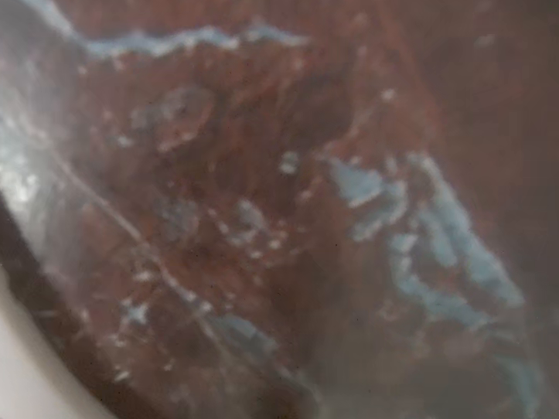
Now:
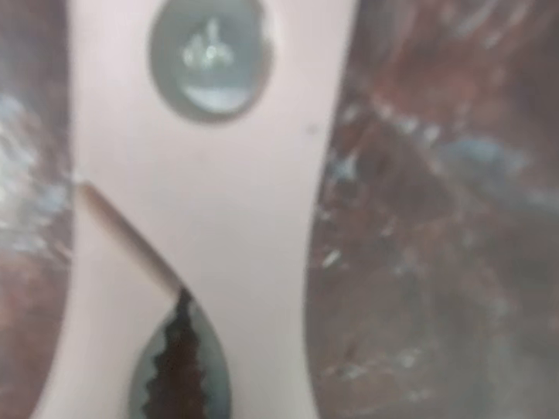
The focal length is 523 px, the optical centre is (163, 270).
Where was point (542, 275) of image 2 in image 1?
out of view
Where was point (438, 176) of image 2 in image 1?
[209, 338]
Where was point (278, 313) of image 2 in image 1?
[66, 410]
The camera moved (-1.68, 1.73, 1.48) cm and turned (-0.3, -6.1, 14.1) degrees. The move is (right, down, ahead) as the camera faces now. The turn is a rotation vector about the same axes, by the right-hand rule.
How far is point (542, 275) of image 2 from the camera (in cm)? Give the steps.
In image 1: out of view, so can't triangulate
Depth ≈ 7.3 cm
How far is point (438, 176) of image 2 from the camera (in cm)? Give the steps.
In image 1: (209, 338)
Lens distortion: small, but non-square pixels can throw off triangulation
Depth ≈ 6.6 cm
